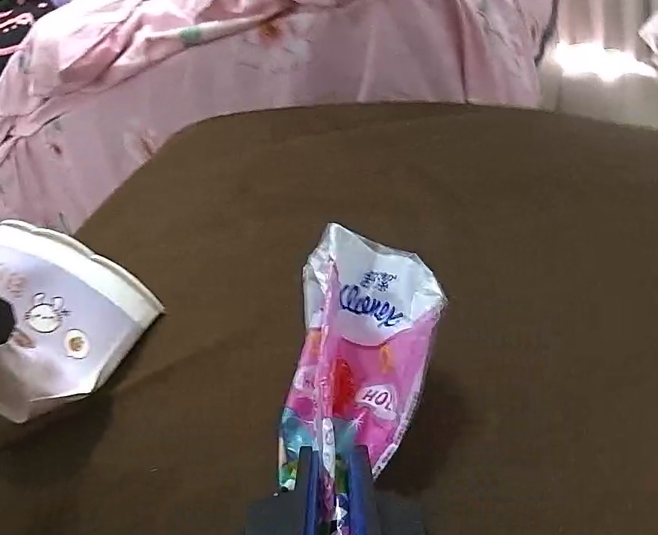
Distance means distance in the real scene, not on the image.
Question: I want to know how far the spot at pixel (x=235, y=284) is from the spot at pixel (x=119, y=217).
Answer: The distance separating the spot at pixel (x=235, y=284) and the spot at pixel (x=119, y=217) is roughly 5.8 inches.

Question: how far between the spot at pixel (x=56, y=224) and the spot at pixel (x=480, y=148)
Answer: Measured in 3D, the distance from the spot at pixel (x=56, y=224) to the spot at pixel (x=480, y=148) is 43.7 inches.

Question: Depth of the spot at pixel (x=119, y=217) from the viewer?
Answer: Looking through the camera, the spot at pixel (x=119, y=217) is about 12.1 inches away.

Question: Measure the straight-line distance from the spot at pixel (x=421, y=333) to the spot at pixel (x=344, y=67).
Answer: Straight-line distance, the spot at pixel (x=421, y=333) to the spot at pixel (x=344, y=67): 15.5 inches.

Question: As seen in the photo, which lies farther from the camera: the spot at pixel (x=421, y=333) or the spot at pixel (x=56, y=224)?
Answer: Comparing the spot at pixel (x=56, y=224) and the spot at pixel (x=421, y=333), the more distant object is the spot at pixel (x=56, y=224).

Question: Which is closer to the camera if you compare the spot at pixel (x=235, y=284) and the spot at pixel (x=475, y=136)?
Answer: The spot at pixel (x=235, y=284) and the spot at pixel (x=475, y=136) differ in depth, and the closer of them is the spot at pixel (x=235, y=284).

